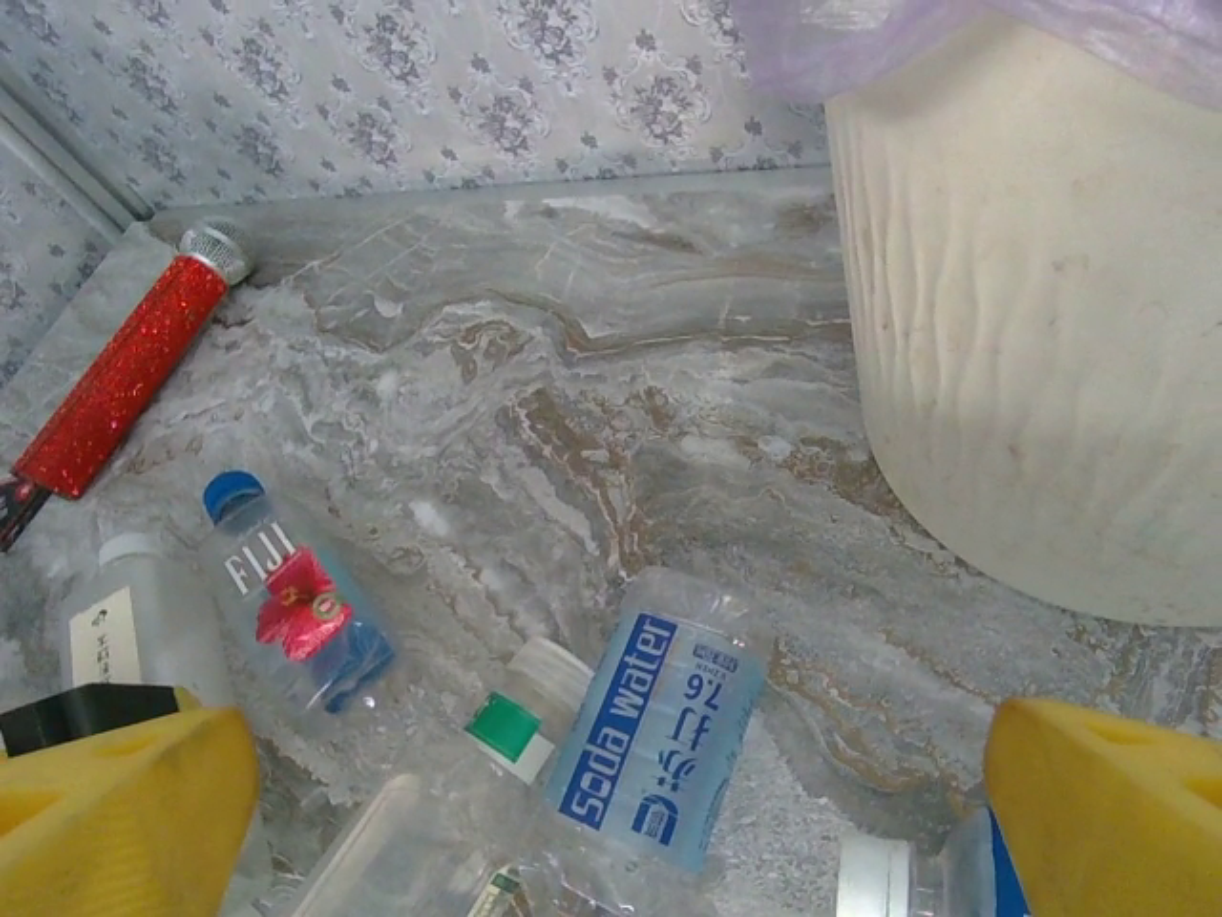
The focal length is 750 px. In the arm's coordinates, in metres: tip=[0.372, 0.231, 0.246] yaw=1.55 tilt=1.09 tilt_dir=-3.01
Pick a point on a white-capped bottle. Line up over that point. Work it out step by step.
White-capped bottle: at (506, 711)
Spot straight below the gripper: (798, 900)
Gap right in the picture ≈ -0.098 m
Gap up in the picture ≈ 0.066 m
Picture right, in the arm's axes = (cos(yaw), sin(yaw)) = (cos(1.55), sin(1.55)) = (0.021, 1.000)
Picture up, in the arm's axes = (-sin(yaw), cos(yaw)) = (-1.000, 0.021)
Move = gap right * picture right + gap up * picture up = -0.098 * (0.021, 1.000) + 0.066 * (-1.000, 0.021) = (-0.068, -0.097) m
Goal = tip + move = (0.372, 0.231) + (-0.068, -0.097) = (0.304, 0.134) m
Distance to move = sqrt((-0.068)^2 + (-0.097)^2) = 0.118 m
Lined up already (within 0.02 m)? 0.118 >= 0.02, so no
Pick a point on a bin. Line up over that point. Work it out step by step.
Bin: at (1032, 325)
Spot straight below the gripper: (798, 900)
Gap right in the picture ≈ 0.087 m
Gap up in the picture ≈ 0.102 m
Picture right, in the arm's axes = (cos(yaw), sin(yaw)) = (cos(1.55), sin(1.55)) = (0.021, 1.000)
Picture up, in the arm's axes = (-sin(yaw), cos(yaw)) = (-1.000, 0.021)
Move = gap right * picture right + gap up * picture up = 0.087 * (0.021, 1.000) + 0.102 * (-1.000, 0.021) = (-0.100, 0.089) m
Goal = tip + move = (0.372, 0.231) + (-0.100, 0.089) = (0.272, 0.320) m
Distance to move = sqrt((-0.100)^2 + 0.089^2) = 0.134 m
Lined up already (within 0.02 m)? 0.134 >= 0.02, so no
